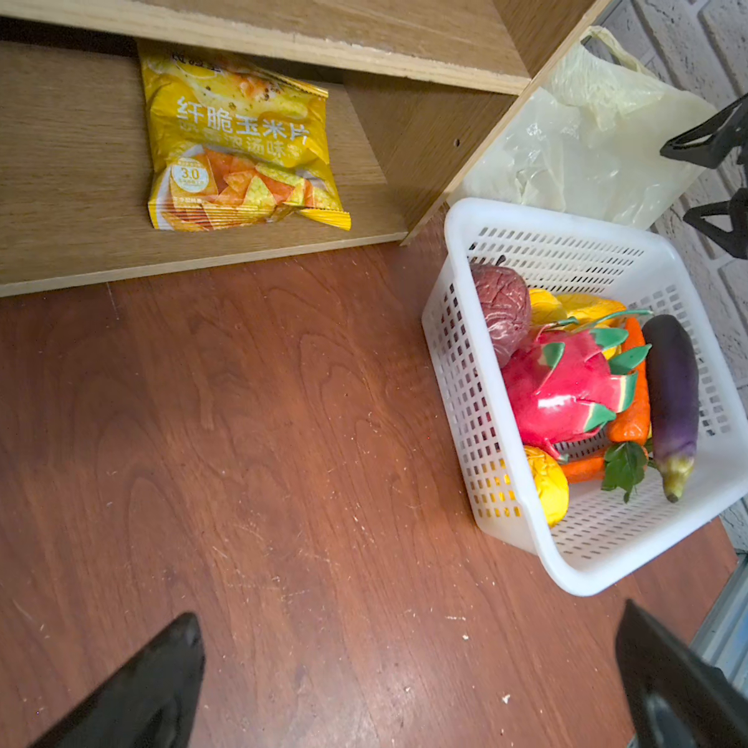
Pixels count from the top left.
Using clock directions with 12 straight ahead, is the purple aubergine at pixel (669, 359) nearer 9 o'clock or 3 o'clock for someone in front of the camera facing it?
9 o'clock
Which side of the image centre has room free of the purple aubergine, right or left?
left
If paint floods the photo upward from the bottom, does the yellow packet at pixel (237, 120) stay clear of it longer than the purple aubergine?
yes
